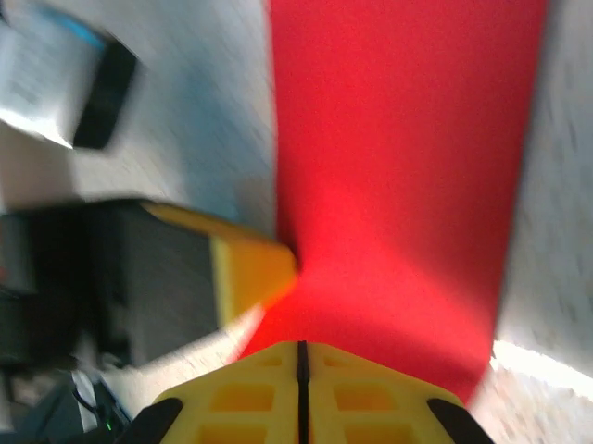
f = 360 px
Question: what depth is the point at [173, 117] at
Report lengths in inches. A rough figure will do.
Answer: about 8 inches

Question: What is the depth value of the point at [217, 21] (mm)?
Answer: about 166 millimeters

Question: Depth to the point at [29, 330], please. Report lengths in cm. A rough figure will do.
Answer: about 11 centimeters

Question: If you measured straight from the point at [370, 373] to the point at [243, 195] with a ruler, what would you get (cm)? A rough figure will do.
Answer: about 12 centimeters

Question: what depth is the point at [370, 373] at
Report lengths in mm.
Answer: about 71 millimeters

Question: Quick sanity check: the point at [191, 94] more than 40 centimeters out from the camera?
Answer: no

